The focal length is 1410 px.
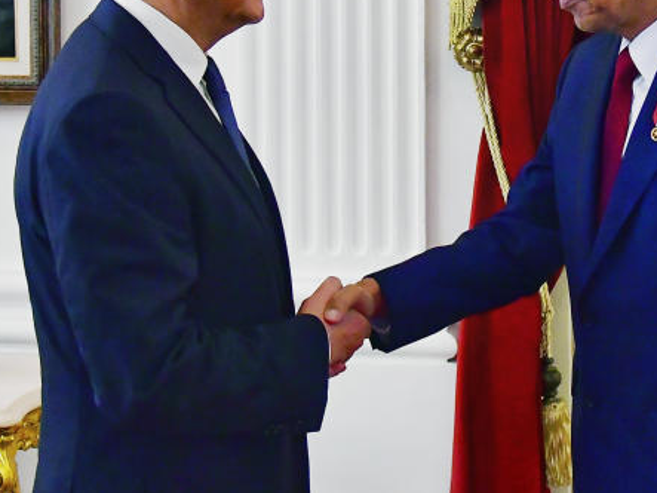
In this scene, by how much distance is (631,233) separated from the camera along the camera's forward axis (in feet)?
6.20

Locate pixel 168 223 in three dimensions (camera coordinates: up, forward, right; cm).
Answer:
(3, 169, -19)

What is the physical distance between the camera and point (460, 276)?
2.31 metres

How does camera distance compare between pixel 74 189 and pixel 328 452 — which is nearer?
pixel 74 189

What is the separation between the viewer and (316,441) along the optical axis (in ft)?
10.9

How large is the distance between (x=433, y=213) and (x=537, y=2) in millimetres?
589

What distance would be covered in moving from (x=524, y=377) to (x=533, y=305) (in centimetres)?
16

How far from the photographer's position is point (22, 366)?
3250 mm

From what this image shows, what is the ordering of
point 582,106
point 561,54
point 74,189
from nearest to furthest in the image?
point 74,189 → point 582,106 → point 561,54

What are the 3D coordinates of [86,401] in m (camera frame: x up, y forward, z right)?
(-0.19, 1.82, -0.30)

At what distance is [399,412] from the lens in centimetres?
327

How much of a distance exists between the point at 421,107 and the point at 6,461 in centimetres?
116

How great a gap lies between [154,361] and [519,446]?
1.55 metres

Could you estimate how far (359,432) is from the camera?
329 cm

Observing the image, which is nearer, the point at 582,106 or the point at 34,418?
the point at 582,106

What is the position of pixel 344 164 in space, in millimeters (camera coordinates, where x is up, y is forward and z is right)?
(189, 3242, 38)

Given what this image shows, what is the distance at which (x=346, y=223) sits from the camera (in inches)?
128

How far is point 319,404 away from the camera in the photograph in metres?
1.82

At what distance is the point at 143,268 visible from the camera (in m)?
1.66

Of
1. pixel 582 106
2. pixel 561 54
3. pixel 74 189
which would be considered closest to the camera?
pixel 74 189

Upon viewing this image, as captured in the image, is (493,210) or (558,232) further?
(493,210)

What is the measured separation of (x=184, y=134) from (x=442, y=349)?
1.60m

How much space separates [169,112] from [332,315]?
0.49 metres
